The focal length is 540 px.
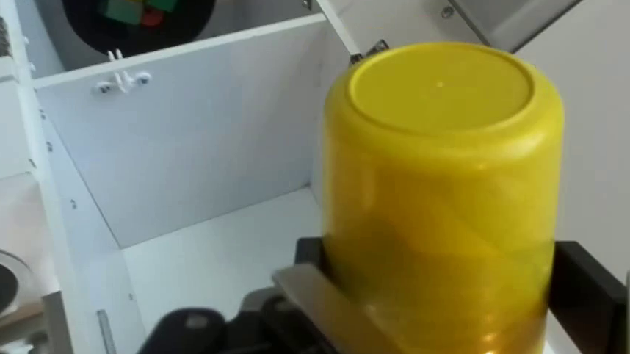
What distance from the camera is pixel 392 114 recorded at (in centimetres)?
11.7

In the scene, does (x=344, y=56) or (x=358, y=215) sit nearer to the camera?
(x=358, y=215)

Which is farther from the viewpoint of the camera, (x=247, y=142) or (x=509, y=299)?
(x=247, y=142)

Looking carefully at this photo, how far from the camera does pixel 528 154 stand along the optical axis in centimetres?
11.1

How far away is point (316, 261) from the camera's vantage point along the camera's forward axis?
0.460 ft

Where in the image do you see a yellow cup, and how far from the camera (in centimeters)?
[442, 210], 11.3 centimeters

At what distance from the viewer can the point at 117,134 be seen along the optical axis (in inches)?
18.95

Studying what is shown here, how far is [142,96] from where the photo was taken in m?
0.457

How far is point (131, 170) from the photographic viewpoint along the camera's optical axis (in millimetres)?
529

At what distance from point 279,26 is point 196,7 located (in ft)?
0.862

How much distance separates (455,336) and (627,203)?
0.823 ft

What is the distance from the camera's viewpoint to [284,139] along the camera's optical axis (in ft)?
1.940

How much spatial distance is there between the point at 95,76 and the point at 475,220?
1.242ft

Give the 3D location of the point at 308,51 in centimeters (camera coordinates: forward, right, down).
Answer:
(49.6, -0.6, -11.5)

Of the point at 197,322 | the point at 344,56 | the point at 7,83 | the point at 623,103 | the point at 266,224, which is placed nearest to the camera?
the point at 197,322

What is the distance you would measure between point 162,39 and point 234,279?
32.4cm

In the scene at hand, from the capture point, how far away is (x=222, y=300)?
615 mm

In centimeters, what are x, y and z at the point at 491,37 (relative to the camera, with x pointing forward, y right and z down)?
(37.4, 12.3, -9.8)
